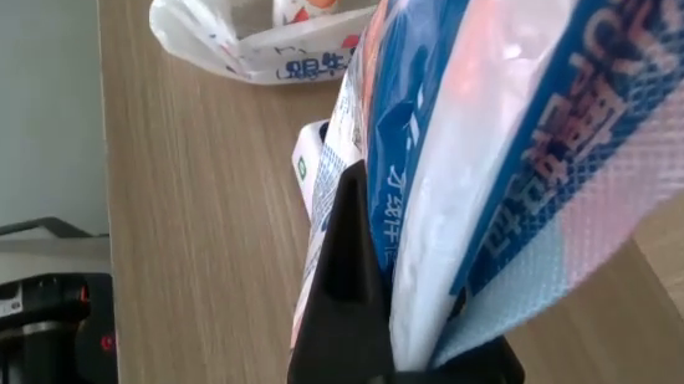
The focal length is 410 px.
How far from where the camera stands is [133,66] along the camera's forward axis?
0.40 metres

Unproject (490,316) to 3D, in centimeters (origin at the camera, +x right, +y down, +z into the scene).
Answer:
(2.3, 1.9, 6.2)

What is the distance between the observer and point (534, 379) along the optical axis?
30.6 centimetres

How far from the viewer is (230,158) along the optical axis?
1.206ft

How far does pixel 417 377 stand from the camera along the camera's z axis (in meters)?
0.06

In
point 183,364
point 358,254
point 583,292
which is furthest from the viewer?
point 583,292

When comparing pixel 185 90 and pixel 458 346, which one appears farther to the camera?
pixel 185 90

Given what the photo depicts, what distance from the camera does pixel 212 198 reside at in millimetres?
343

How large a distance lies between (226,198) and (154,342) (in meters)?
0.12

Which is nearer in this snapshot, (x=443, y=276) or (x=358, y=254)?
(x=443, y=276)

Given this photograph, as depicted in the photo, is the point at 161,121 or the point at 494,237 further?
the point at 161,121

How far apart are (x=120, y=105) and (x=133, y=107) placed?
0.01 metres

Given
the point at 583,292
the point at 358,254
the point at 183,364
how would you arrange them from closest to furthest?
the point at 358,254
the point at 183,364
the point at 583,292

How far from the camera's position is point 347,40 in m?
0.40

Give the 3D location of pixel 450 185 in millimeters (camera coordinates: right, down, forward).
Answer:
(15, -1, 56)

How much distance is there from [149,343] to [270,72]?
0.26 metres

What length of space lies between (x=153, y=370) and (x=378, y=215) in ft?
0.87

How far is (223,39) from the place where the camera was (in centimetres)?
36.4

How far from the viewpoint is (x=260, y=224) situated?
1.109 feet

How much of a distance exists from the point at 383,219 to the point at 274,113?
13.55 inches

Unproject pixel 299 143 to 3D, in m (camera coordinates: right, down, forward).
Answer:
(-0.037, -0.042, 0.354)

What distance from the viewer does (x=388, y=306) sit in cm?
7.4

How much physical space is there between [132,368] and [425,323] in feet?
0.92
